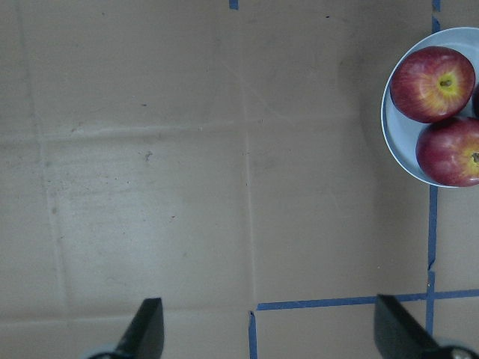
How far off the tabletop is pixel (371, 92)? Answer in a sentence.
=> Its height is 0.0 cm.
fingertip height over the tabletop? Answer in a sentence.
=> The tips are 27.2 cm up.
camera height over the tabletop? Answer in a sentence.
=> It's 42.1 cm up.
